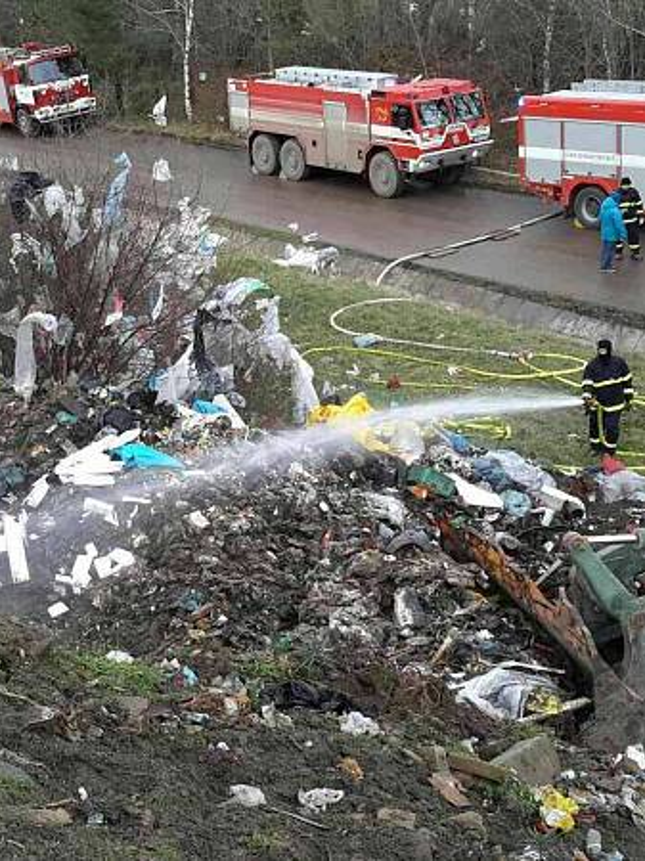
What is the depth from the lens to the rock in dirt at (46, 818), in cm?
547.1
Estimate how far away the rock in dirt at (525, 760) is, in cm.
657.4
